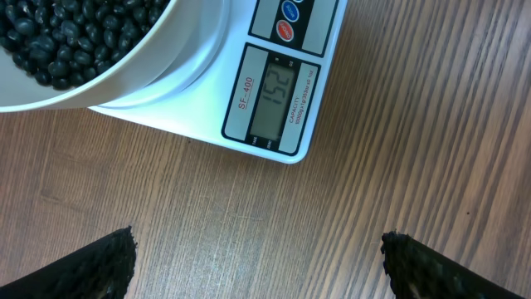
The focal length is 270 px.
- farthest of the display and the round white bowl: The display.
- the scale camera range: 7 inches.
